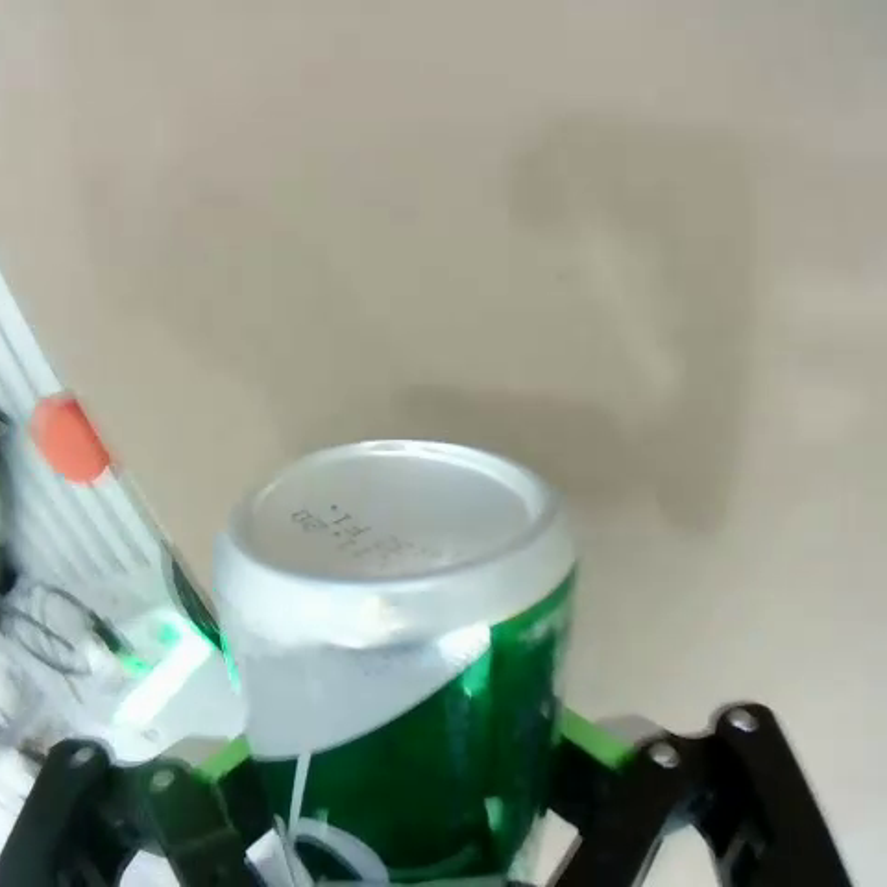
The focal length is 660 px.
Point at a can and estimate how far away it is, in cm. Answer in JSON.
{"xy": [394, 573], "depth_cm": 7.9}
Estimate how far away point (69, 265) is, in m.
0.17
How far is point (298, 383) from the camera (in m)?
0.16
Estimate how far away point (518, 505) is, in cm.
9.3
